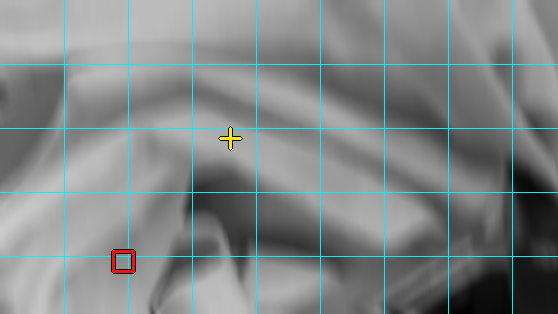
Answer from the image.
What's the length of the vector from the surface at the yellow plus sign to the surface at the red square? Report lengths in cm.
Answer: 5.1
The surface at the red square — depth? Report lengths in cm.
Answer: 22.2
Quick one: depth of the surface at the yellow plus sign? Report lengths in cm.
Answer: 19.5
